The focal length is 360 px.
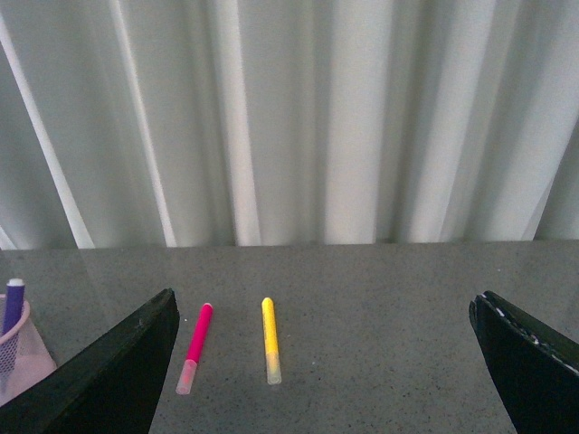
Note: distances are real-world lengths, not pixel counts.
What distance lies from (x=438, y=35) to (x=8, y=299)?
61.9cm

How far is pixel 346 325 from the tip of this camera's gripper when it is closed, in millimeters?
403

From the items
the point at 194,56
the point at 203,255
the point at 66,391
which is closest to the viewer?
the point at 66,391

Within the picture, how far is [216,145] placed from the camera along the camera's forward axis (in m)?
0.609

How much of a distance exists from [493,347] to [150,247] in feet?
2.341

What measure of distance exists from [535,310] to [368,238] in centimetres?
27.9

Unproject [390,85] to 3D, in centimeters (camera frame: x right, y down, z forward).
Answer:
(15.2, -20.6, 54.4)

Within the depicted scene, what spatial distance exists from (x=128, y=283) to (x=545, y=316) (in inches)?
24.13

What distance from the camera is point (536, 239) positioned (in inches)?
26.92

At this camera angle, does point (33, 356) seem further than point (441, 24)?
No

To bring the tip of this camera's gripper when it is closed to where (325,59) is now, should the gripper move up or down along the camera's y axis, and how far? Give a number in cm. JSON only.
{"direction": "up", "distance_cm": 26.1}

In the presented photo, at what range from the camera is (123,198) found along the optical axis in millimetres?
657

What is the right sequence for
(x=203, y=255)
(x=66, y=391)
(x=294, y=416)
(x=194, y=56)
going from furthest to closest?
(x=203, y=255), (x=194, y=56), (x=294, y=416), (x=66, y=391)

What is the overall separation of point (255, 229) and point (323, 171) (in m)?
0.160

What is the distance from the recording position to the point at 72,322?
0.497 m

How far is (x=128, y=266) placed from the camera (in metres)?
0.605

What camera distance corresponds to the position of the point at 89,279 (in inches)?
22.71

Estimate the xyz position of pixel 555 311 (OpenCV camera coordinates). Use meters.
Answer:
(0.372, 0.126, 0.499)

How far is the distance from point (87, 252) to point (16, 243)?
146mm

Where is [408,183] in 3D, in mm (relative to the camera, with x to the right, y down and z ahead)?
(215, -68, 652)

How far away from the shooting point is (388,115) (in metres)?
0.568

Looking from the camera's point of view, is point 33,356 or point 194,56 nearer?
point 33,356

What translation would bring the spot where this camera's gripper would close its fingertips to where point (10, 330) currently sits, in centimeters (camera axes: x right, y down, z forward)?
(-26.7, 7.9, 23.0)

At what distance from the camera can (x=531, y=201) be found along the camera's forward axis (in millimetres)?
613

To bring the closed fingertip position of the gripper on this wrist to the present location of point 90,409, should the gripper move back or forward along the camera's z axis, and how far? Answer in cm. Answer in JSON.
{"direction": "back", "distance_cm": 3.6}

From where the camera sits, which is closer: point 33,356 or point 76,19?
point 33,356

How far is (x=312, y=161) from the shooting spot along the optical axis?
0.630 metres
